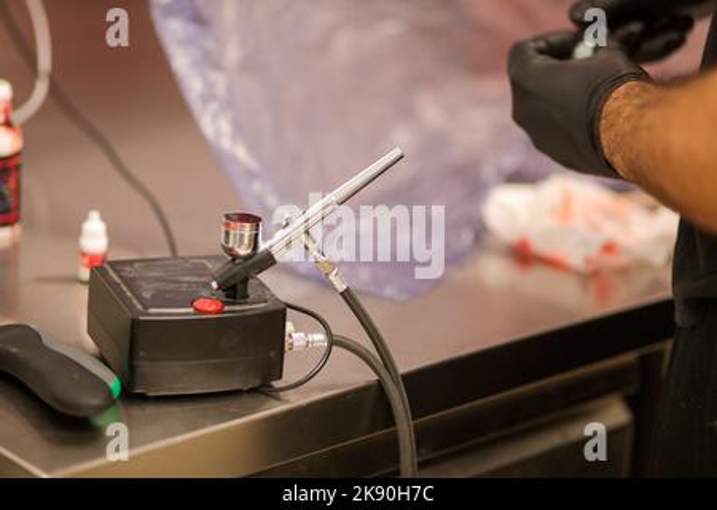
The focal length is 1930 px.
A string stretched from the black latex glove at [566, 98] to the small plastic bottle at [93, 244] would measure 0.36 metres.
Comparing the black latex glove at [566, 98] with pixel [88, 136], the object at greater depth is pixel [88, 136].
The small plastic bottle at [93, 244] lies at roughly 1.42 metres from the camera.
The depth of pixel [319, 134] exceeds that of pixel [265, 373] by 0.29 metres.
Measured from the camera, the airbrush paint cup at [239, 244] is 1.25 metres away.
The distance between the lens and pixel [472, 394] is 1.35 metres.
